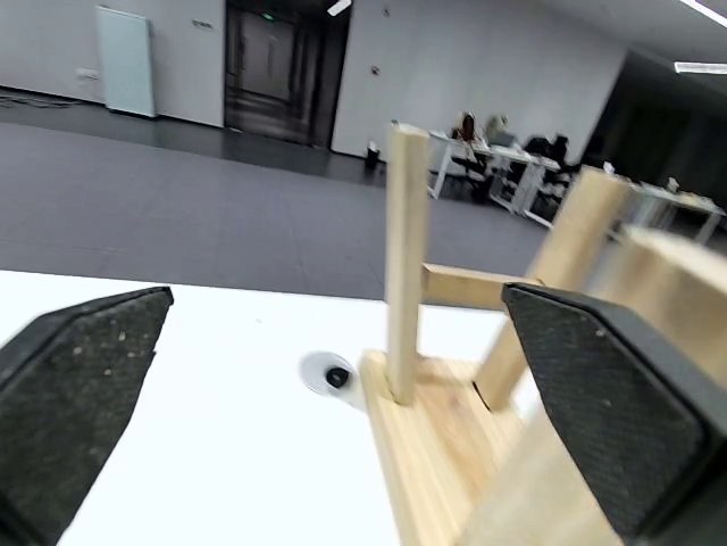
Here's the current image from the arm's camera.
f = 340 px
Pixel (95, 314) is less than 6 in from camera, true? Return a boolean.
True
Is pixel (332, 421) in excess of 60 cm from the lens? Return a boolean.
False
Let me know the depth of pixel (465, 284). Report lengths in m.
0.289 m.
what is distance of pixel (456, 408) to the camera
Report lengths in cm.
31.7 cm.
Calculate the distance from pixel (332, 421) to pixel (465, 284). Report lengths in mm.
165 mm.
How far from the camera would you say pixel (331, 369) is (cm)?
34.7 cm.
